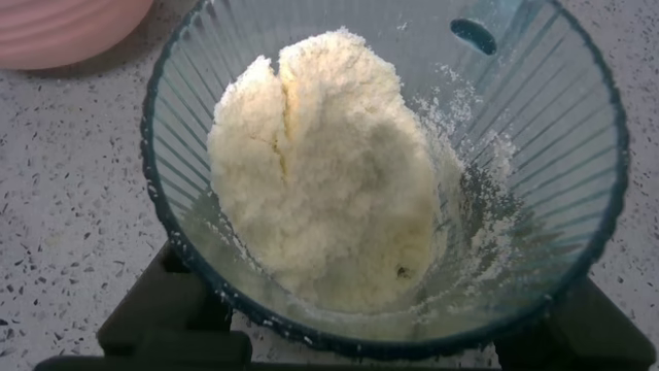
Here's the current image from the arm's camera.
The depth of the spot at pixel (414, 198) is 4.6 inches.
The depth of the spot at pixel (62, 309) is 5.3 inches.
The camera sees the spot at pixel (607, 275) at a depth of 6.1 inches.
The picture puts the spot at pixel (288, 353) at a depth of 5.2 inches.
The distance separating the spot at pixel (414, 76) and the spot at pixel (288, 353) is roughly 4.6 inches.
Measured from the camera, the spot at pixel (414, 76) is 4.8 inches away.
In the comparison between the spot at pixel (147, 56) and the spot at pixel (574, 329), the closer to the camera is the spot at pixel (574, 329).
